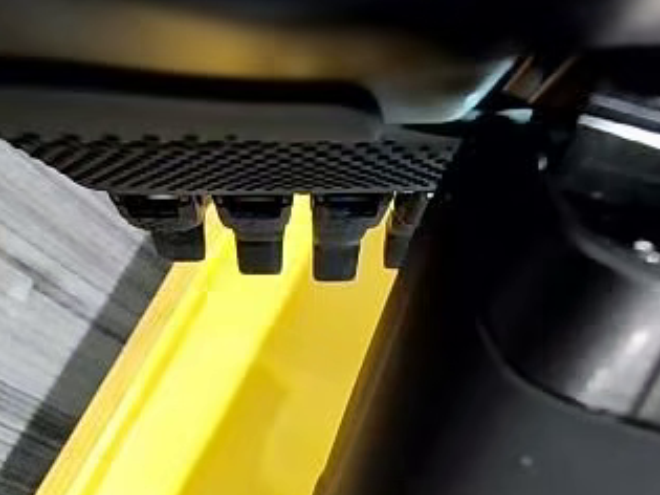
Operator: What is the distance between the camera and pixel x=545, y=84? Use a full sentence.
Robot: The depth of pixel x=545, y=84 is 2.5 inches.
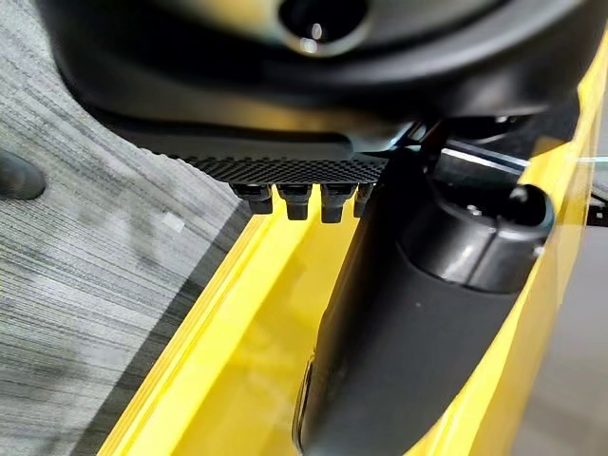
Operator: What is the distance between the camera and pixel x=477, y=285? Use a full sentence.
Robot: The depth of pixel x=477, y=285 is 2.5 inches.
